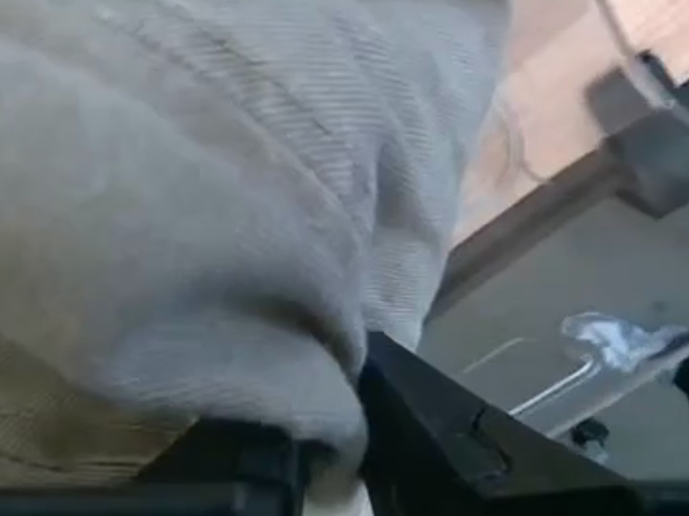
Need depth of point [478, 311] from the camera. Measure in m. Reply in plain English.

That's 0.286 metres.

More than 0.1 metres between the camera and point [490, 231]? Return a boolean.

true

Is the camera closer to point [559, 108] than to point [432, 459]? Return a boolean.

false

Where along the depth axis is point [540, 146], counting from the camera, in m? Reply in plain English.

Looks like 0.259 metres.

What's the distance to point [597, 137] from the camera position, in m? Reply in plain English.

Depth: 0.260 metres.

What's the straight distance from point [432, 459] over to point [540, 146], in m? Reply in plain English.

I'd say 0.211 metres.

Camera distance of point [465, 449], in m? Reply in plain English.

Close to 0.067 metres.

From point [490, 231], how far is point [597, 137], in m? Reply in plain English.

Just about 0.055 metres.

